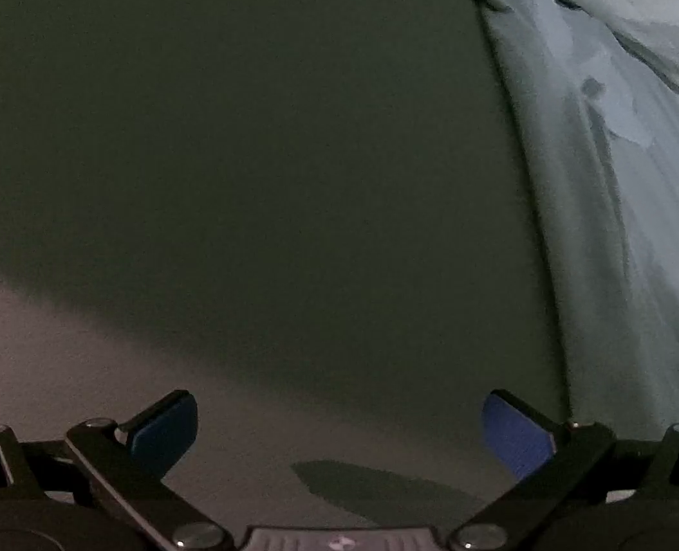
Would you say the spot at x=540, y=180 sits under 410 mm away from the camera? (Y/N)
Y.
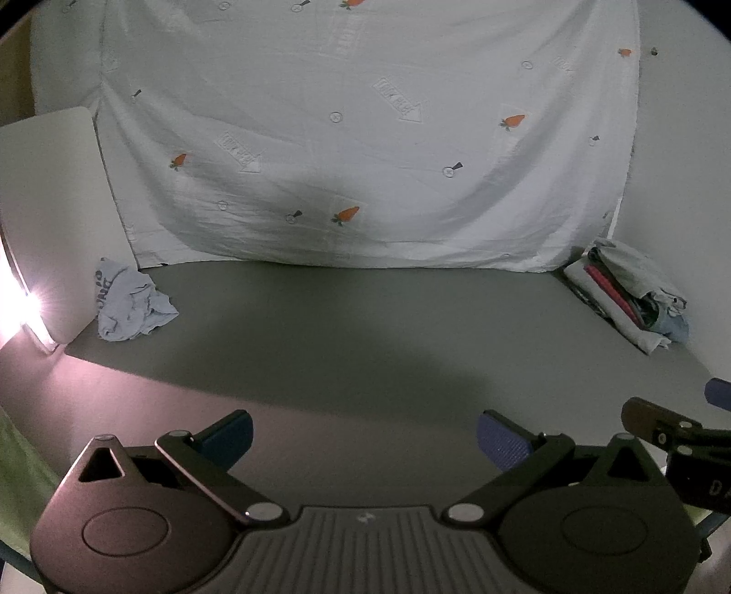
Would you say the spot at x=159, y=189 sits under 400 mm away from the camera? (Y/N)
N.
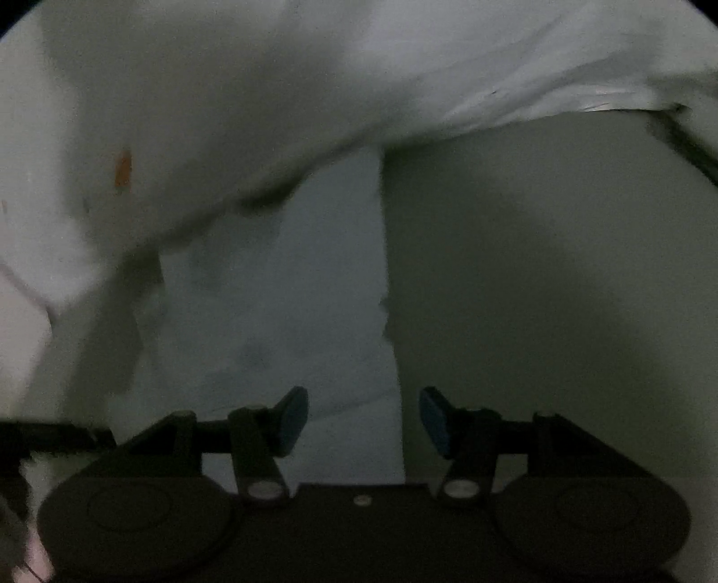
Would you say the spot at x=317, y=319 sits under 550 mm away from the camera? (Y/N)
Y.
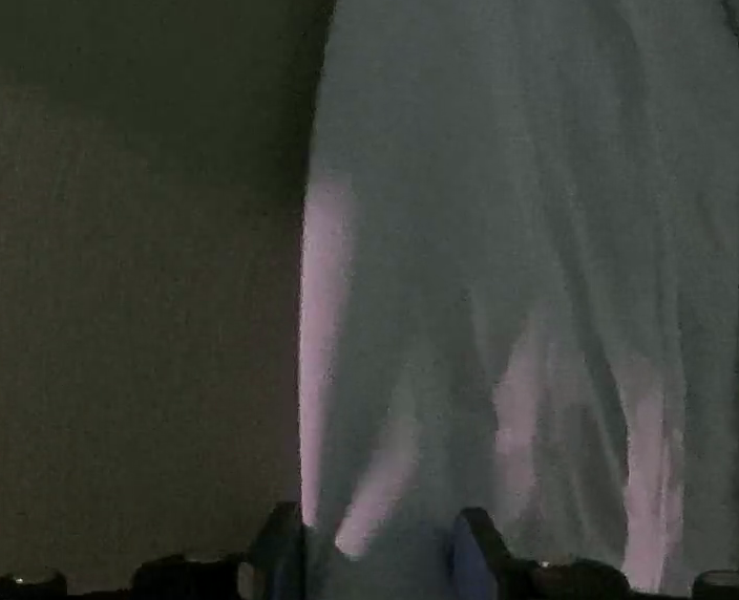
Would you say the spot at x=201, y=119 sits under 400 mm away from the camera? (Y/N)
Y.
